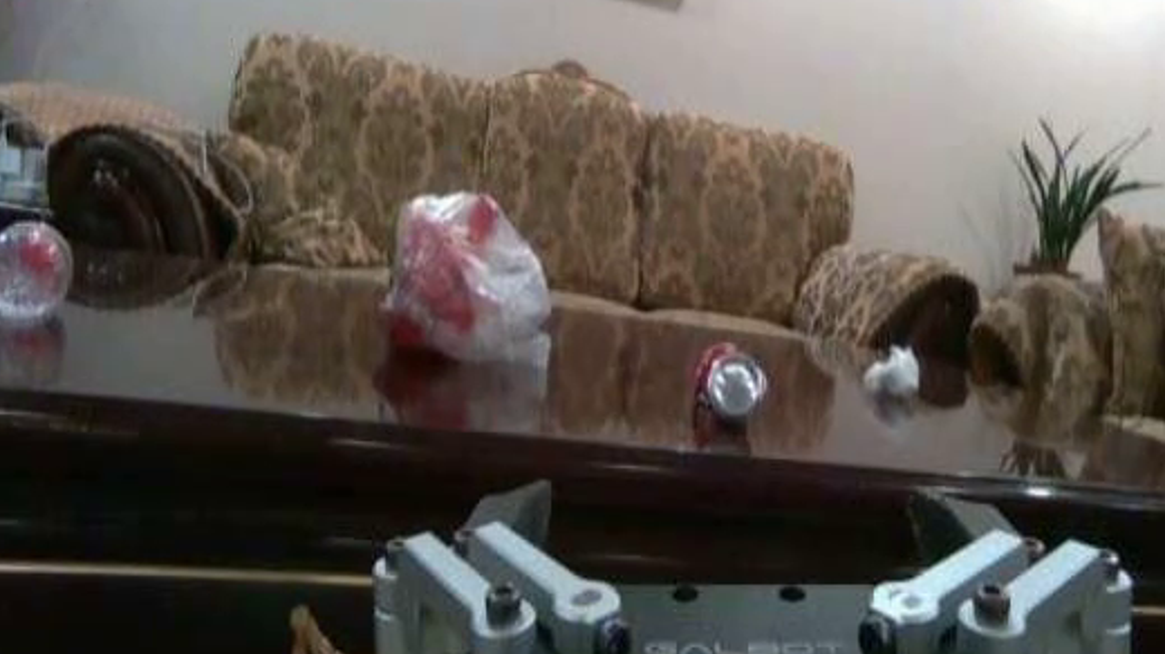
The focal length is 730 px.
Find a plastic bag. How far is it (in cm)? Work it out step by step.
Pixel: (469, 299)
Edges: (392, 272), (544, 281)
Size in the image = sqrt((544 - 392)^2 + (281 - 272)^2) = 152 px
Physical size ≈ 16.3 cm
Depth = focal length * physical size / size in the image = 730 * 16.3 / 152 = 78.3 cm
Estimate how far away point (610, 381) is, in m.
0.819
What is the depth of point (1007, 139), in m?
3.134
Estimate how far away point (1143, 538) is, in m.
0.764
